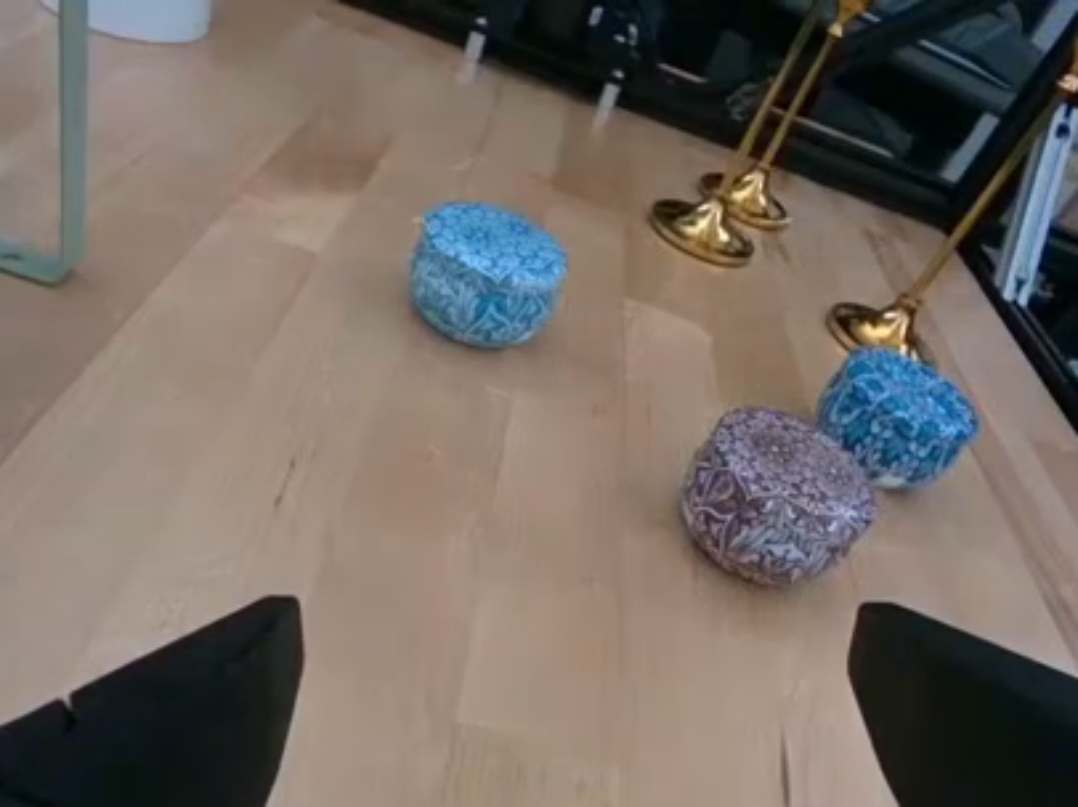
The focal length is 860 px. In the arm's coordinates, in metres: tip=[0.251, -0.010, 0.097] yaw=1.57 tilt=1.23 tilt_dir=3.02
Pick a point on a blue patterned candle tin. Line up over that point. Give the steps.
Blue patterned candle tin: pixel (489, 269)
Where the gripper would land: below the picture
Offset right in the picture ≈ 0.009 m
Offset up in the picture ≈ 0.241 m
Picture right, in the arm's axes = (cos(yaw), sin(yaw)) = (cos(1.57), sin(1.57)) = (0.001, 1.000)
Picture up, in the arm's axes = (-sin(yaw), cos(yaw)) = (-1.000, 0.001)
Move = offset right · picture right + offset up · picture up = 0.009 · (0.001, 1.000) + 0.241 · (-1.000, 0.001) = (-0.241, 0.009) m
New position = tip + move = (0.251, -0.010) + (-0.241, 0.009) = (0.010, -0.001) m
Length of the move = √((-0.241)² + 0.009²) = 0.241 m
Lined up to begin with (within 0.02 m)? 0.241 ≥ 0.02, so no
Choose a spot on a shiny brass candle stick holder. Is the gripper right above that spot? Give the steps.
Shiny brass candle stick holder: pixel (866, 327)
Where the gripper would land: below the picture
Offset right in the picture ≈ 0.243 m
Offset up in the picture ≈ 0.362 m
Picture right, in the arm's axes = (cos(yaw), sin(yaw)) = (cos(1.57), sin(1.57)) = (0.001, 1.000)
Picture up, in the arm's axes = (-sin(yaw), cos(yaw)) = (-1.000, 0.001)
Move = offset right · picture right + offset up · picture up = 0.243 · (0.001, 1.000) + 0.362 · (-1.000, 0.001) = (-0.362, 0.243) m
New position = tip + move = (0.251, -0.010) + (-0.362, 0.243) = (-0.111, 0.233) m
Length of the move = √((-0.362)² + 0.243²) = 0.436 m
Lined up (within 0.02 m)? 0.436 ≥ 0.02, so no
